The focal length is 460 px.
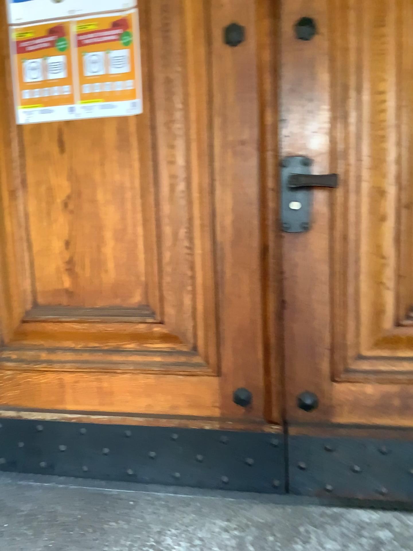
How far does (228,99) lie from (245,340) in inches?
29.0

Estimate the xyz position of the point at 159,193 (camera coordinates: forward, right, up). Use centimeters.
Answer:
(141, -14, 23)

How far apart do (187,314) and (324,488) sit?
0.70m

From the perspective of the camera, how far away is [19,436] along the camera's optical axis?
162cm

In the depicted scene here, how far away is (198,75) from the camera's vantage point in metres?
1.35

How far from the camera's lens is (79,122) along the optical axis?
1.44 meters

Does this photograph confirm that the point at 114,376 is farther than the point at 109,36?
Yes

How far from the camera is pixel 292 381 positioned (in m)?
1.43

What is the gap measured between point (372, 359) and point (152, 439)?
2.47ft

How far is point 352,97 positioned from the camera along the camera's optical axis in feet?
4.23

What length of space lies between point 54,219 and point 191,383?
0.70 m

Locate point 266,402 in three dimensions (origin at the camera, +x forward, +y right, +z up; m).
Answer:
(1.46, 0.20, -0.43)

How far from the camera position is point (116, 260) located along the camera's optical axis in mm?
1477

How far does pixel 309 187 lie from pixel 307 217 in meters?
0.09

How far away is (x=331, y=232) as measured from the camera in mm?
1353

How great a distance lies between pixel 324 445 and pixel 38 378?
0.99 metres

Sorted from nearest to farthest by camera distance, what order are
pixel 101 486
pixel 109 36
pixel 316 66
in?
1. pixel 316 66
2. pixel 109 36
3. pixel 101 486

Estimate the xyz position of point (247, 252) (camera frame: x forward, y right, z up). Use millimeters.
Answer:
(1402, 128, 54)

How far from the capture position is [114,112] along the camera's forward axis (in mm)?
1411

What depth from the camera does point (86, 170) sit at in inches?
57.3

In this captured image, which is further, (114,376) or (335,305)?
(114,376)

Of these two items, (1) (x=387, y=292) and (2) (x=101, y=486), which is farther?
(2) (x=101, y=486)

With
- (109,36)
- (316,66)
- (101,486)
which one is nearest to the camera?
(316,66)
